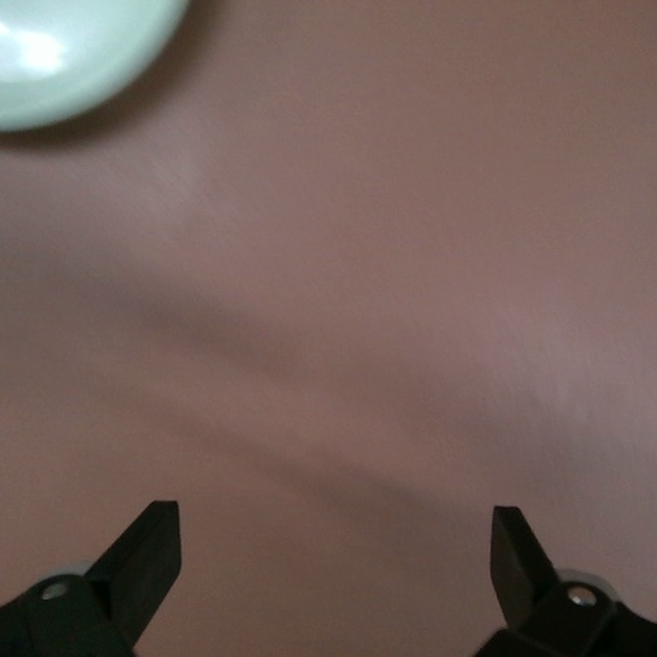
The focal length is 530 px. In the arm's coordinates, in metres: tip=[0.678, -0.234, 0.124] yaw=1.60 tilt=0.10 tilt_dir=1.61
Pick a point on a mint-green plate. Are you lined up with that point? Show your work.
Mint-green plate: pixel (14, 65)
Where the gripper would land: (327, 428)
Gap right in the picture: about -0.143 m
Gap up in the picture: about 0.186 m
Picture right, in the arm's axes = (cos(yaw), sin(yaw)) = (cos(1.60), sin(1.60)) = (-0.029, 1.000)
Picture up, in the arm's axes = (-sin(yaw), cos(yaw)) = (-1.000, -0.029)
Move = gap right * picture right + gap up * picture up = -0.143 * (-0.029, 1.000) + 0.186 * (-1.000, -0.029) = (-0.182, -0.148) m
Target = tip + move = (0.678, -0.234) + (-0.182, -0.148) = (0.496, -0.382) m
Distance to move = sqrt((-0.182)^2 + (-0.148)^2) = 0.235 m
Lined up (within 0.02 m)? 0.235 >= 0.02, so no
